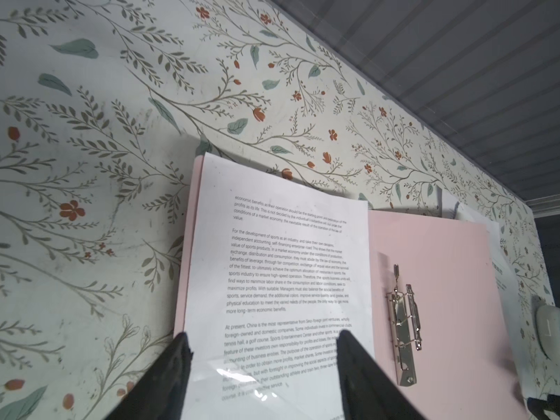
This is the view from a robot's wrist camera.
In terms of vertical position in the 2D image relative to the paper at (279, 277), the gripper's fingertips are further down.
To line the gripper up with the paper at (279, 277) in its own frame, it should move 2 cm to the right and 6 cm down.
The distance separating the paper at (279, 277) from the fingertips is 12 cm.
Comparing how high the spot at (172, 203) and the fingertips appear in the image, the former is higher.
